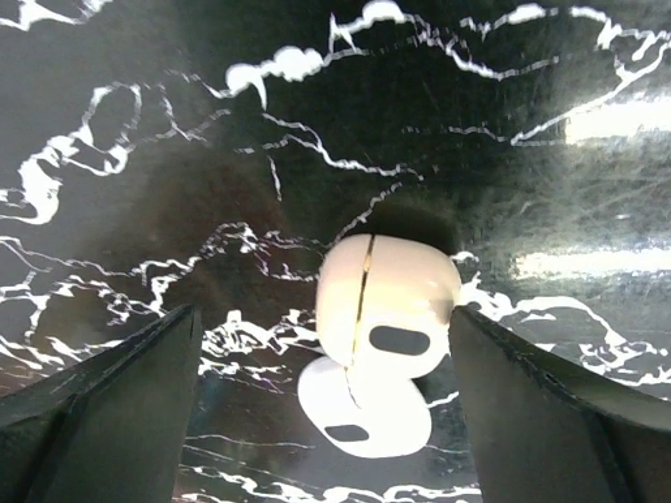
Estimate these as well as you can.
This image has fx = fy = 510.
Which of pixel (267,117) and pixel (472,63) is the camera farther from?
pixel (267,117)
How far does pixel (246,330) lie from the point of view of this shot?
21.2 centimeters
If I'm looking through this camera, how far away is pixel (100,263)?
20.6 centimeters
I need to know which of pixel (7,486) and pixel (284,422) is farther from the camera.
pixel (284,422)
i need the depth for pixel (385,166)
14.9 centimeters
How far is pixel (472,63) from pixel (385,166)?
3.7 centimeters
